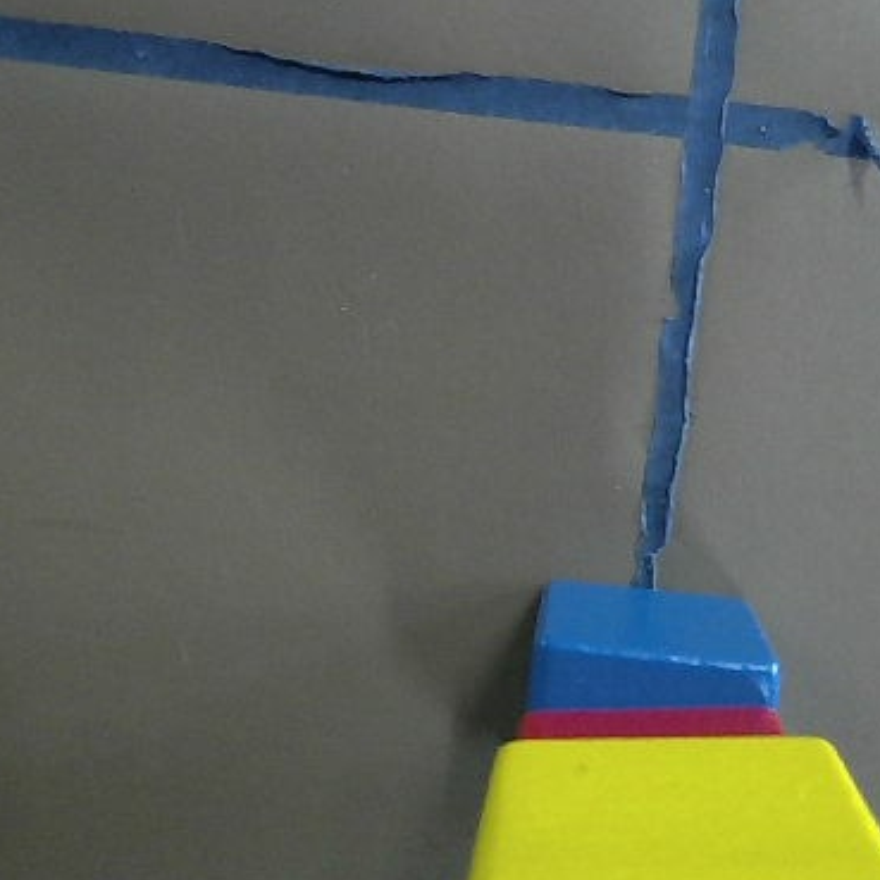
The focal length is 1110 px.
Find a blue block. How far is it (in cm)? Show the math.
Position in the image: (618, 647)
Opposite edges: (535, 646), (771, 646)
Span in pixels = 771 − 535 = 236 px
Physical span ≈ 5.0 cm
Depth = focal length × physical span / span in pixels = 1110 × 5.0 / 236 = 23.5 cm
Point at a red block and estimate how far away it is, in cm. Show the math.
Position in the image: (723, 719)
Opposite edges: (523, 724), (780, 720)
Span in pixels = √((780 − 523)² + (724 − 720)²) = 257 px
Physical span ≈ 4.9 cm
Depth = focal length × physical span / span in pixels = 1110 × 4.9 / 257 = 21.2 cm
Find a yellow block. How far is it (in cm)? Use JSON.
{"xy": [661, 831], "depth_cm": 15.1}
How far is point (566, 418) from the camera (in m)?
0.268
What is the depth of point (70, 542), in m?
0.269
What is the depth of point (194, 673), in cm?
27.1
